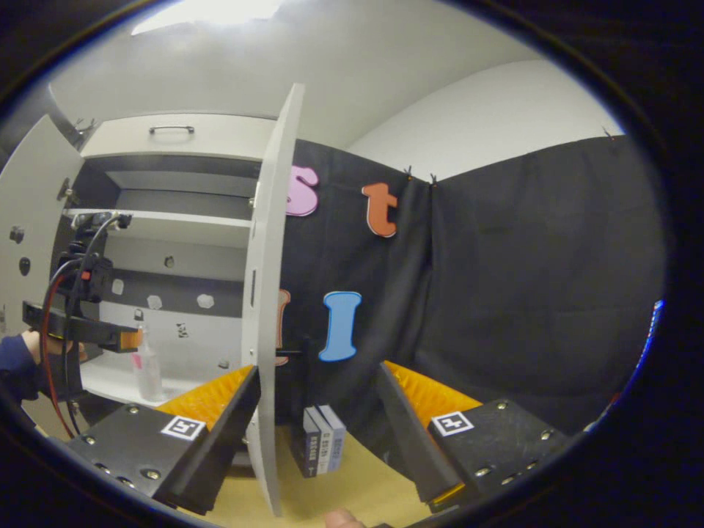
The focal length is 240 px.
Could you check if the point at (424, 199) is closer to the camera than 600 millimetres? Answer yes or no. No
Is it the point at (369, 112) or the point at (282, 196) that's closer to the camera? The point at (282, 196)
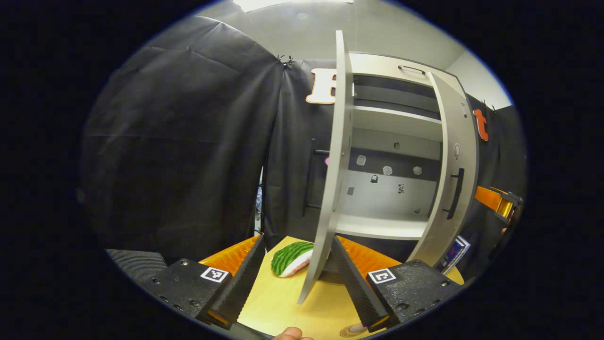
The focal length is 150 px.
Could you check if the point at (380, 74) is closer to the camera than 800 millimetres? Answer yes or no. Yes
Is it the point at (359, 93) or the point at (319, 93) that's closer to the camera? The point at (359, 93)
